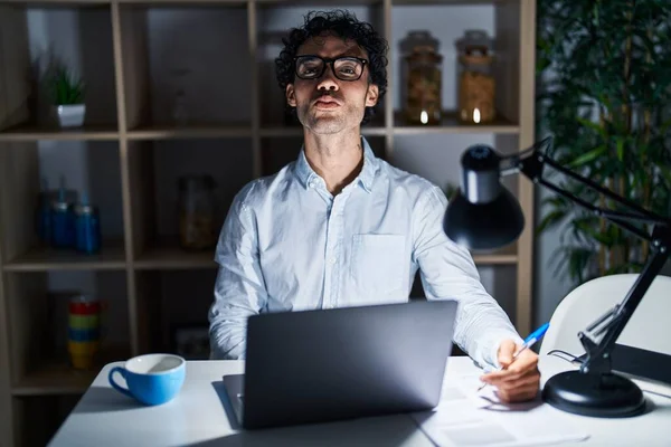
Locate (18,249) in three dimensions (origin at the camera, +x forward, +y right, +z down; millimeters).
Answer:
(3037, -1052, 87)

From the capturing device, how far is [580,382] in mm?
1604

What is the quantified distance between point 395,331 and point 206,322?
188 centimetres

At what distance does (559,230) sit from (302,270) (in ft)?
4.43

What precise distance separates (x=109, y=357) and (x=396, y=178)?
1296 mm

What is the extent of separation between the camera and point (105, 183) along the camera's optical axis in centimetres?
326

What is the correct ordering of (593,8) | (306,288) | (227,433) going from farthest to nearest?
(593,8), (306,288), (227,433)

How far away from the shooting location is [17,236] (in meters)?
3.03

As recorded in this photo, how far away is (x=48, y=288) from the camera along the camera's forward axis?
3322 millimetres

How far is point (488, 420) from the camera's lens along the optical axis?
5.05 ft

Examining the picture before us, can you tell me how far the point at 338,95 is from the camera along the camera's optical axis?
96.5 inches

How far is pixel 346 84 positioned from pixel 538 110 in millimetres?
1093

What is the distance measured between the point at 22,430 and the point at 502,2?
2.15 meters

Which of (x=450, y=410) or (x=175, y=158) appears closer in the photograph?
(x=450, y=410)

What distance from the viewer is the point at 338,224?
2.47 meters

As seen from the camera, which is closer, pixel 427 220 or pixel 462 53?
pixel 427 220

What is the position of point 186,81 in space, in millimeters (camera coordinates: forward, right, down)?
(3199, -522, -498)

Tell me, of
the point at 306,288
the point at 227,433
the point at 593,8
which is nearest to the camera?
the point at 227,433

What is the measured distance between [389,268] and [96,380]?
0.97m

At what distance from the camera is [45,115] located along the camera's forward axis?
3.19 meters

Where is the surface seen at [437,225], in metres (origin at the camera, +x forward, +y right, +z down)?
(2.50, 0.28, 0.00)

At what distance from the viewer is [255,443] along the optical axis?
1.45 metres

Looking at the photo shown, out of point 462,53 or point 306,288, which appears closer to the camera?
point 306,288
